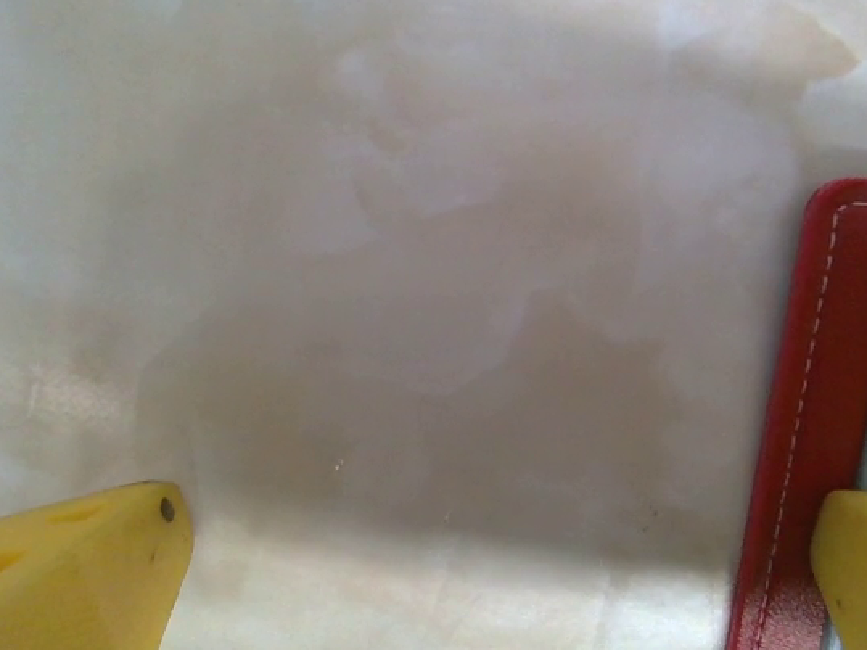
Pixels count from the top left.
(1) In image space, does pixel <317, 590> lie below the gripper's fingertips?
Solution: yes
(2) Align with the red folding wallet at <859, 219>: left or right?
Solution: right
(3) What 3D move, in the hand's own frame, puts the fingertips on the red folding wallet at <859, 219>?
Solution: 1.9 inches right, 1.7 inches up, 0.5 inches forward
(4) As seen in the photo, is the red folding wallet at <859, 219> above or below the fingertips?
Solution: above
